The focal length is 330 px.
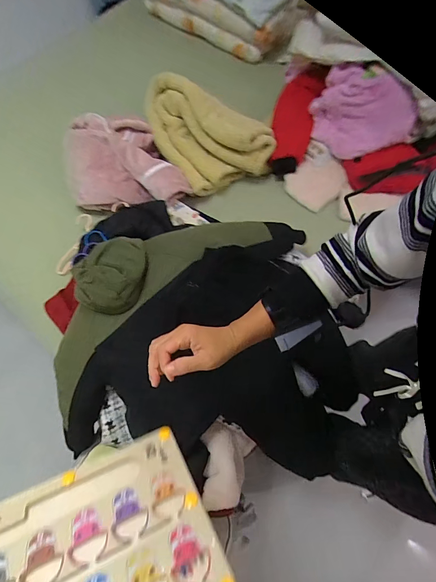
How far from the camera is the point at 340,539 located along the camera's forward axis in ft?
3.803

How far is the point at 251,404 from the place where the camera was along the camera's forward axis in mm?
857

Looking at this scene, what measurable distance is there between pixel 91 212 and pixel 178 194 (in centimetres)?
29.1

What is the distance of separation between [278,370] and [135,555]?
551 mm

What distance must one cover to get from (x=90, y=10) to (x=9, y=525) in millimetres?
2392

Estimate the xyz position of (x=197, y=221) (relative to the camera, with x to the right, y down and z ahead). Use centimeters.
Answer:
(-6.1, -21.0, 100.0)

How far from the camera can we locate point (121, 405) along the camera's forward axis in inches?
31.12

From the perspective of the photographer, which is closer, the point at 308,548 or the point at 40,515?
the point at 40,515

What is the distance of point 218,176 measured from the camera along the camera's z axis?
109.3cm

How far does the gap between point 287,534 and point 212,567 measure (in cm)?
102.9

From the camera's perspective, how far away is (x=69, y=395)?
30.22 inches

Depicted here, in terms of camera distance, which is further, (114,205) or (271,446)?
(114,205)

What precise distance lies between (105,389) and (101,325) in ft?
0.494

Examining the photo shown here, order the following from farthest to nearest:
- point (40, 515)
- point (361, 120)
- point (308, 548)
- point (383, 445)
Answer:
point (308, 548) → point (361, 120) → point (383, 445) → point (40, 515)

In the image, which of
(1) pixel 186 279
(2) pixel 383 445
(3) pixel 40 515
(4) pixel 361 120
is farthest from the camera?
(4) pixel 361 120

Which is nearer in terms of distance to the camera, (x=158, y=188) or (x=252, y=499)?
(x=158, y=188)

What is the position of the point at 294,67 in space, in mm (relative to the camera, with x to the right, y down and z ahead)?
(288, -841, 1239)

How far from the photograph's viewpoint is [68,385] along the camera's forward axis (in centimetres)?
76.9

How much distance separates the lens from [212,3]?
1.464 metres

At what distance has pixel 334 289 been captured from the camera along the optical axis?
43.3cm

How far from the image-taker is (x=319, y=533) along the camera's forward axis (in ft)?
3.858

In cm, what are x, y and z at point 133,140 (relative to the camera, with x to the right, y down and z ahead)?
(-27.6, -48.8, 107.0)

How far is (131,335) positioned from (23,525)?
1.323 ft
